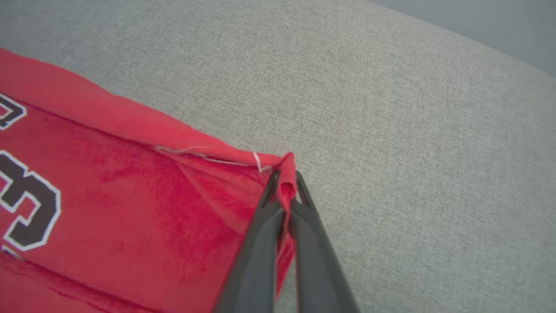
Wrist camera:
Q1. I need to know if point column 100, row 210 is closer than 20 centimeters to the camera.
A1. yes

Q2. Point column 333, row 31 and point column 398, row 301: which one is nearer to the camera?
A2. point column 398, row 301

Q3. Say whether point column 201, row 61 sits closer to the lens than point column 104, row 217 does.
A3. no

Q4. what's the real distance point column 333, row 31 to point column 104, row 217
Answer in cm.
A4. 24.2 centimeters

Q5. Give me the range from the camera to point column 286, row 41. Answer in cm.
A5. 19.3 centimeters

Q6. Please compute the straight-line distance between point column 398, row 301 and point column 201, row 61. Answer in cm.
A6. 22.6 centimeters

